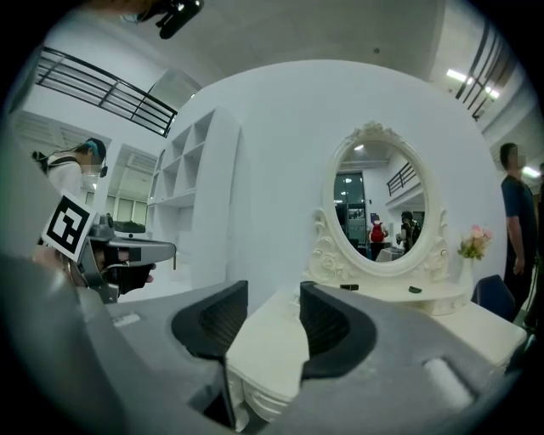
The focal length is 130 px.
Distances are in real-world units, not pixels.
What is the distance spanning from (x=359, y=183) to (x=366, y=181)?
1.89 inches

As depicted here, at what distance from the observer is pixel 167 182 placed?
947 mm

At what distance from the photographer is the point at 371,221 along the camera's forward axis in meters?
0.503

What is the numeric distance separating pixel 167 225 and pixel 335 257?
1.306m

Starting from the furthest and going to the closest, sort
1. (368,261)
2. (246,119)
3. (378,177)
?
(246,119) > (378,177) > (368,261)

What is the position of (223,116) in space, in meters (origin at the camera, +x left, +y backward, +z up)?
(0.341, -0.712, 0.685)

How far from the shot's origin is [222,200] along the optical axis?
0.755 meters

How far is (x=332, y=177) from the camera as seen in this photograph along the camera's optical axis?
1.746ft

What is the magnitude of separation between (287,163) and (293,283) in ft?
2.088

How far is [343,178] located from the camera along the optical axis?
21.40 inches

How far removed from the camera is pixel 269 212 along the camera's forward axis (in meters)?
0.694

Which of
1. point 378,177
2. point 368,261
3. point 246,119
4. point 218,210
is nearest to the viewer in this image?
point 368,261

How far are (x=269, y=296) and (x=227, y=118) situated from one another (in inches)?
46.45

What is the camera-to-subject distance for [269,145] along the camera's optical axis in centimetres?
75.3

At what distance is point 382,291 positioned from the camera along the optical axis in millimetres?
352

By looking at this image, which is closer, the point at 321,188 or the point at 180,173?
the point at 321,188

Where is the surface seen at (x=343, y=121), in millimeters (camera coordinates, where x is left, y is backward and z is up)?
(-399, -572, 538)

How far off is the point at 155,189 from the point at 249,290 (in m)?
1.207

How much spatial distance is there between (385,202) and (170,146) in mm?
1694

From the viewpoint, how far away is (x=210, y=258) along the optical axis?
656 mm

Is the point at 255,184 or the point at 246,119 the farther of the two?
the point at 246,119

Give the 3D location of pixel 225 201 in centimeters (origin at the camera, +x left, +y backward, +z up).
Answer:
(30.0, -78.3, 9.7)

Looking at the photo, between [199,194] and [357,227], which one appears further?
[199,194]
